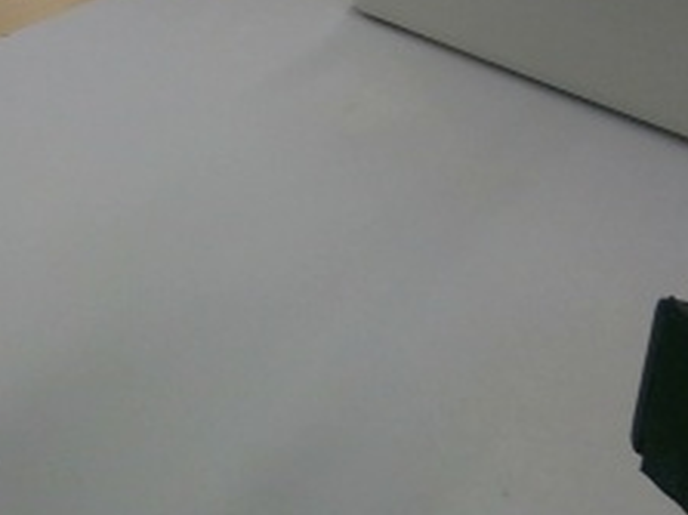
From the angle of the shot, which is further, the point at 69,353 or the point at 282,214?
the point at 282,214

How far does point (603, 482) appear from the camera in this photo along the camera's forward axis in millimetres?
222

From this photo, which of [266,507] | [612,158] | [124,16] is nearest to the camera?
[266,507]

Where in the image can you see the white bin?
(655, 32)

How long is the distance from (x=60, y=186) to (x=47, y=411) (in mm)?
119

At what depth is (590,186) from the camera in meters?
0.326

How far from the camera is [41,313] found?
242 mm

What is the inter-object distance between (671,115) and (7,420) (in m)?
0.323

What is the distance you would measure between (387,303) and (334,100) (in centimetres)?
14.0

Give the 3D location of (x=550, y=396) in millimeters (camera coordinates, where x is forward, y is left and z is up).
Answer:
(244, -71, -49)

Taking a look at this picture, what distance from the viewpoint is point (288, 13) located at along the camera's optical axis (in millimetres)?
422

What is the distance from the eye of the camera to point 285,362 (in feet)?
0.788

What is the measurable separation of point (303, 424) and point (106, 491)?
0.067m

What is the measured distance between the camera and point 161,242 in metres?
0.276

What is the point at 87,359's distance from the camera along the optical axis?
0.231m

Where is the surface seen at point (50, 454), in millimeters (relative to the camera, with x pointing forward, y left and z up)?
(204, 95, -64)

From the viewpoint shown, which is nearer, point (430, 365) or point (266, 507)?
point (266, 507)

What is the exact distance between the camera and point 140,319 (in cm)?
24.6
